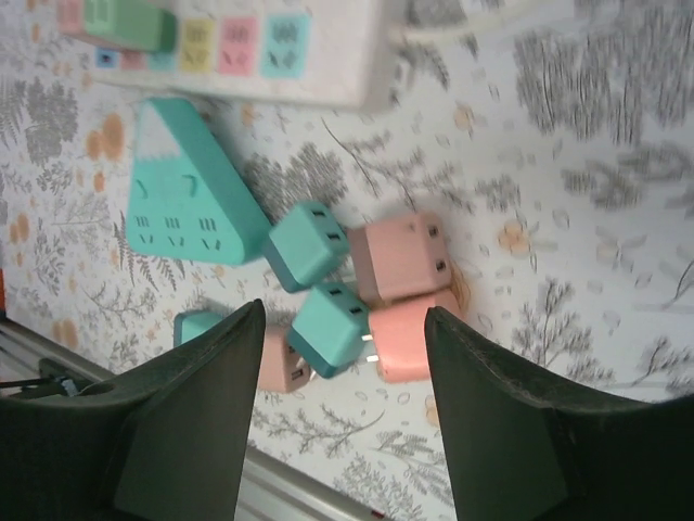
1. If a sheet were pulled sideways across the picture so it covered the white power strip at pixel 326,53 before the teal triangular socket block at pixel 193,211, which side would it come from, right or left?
Right
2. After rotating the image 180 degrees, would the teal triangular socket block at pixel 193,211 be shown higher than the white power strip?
Yes
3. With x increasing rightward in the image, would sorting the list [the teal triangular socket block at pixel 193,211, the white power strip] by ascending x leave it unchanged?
Yes
